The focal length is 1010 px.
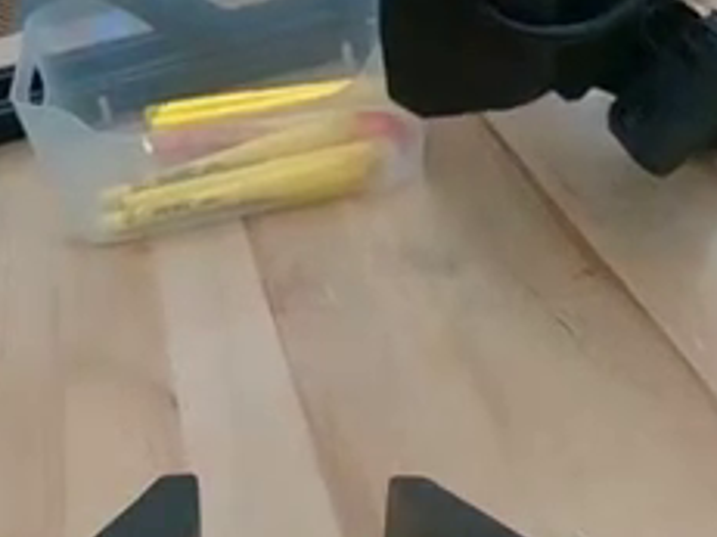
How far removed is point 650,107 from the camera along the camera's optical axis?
41.8 cm

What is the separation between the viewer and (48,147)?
466 mm

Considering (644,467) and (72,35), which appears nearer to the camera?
(644,467)

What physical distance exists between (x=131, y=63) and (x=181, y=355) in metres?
0.217

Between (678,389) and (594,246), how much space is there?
9.1 cm

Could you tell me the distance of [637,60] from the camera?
43.5 centimetres

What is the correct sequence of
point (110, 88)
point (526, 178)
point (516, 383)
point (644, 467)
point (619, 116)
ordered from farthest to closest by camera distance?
point (110, 88) → point (526, 178) → point (619, 116) → point (516, 383) → point (644, 467)

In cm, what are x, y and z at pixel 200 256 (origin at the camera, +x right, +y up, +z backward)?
(-7.6, 0.6, -47.3)

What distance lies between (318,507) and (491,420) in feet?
0.233

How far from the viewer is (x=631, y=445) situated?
0.351m

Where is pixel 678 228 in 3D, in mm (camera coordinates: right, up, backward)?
(131, 16, -448)

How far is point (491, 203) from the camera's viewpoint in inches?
18.94

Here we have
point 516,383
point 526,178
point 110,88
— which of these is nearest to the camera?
point 516,383

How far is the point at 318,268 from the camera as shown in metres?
0.453

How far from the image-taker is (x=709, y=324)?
39.7cm

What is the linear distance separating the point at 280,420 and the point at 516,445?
3.38 inches

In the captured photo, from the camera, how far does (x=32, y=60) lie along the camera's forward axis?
51.7cm

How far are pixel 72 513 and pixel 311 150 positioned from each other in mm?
224

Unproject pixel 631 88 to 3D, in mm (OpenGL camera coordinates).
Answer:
(107, 71, -431)

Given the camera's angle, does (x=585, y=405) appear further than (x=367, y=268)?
No

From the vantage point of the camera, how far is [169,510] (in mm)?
92

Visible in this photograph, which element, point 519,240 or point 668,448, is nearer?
point 668,448

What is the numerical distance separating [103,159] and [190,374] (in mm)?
126
